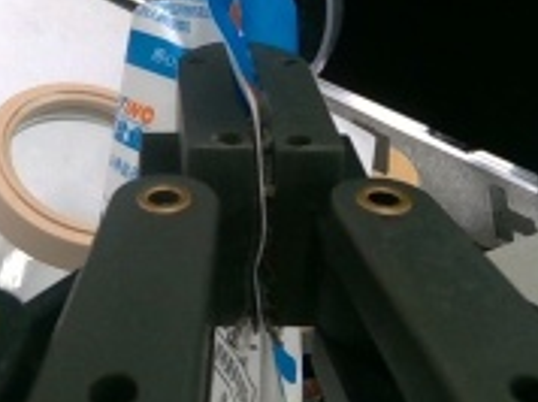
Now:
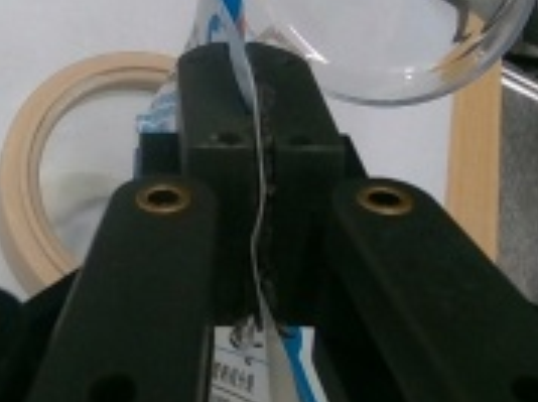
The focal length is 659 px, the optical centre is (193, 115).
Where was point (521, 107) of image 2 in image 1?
hidden
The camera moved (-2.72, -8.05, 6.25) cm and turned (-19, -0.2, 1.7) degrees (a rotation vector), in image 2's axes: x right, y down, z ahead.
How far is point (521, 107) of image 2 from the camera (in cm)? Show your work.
Match in image 1: hidden, so can't triangulate
Estimated depth: about 133.8 cm
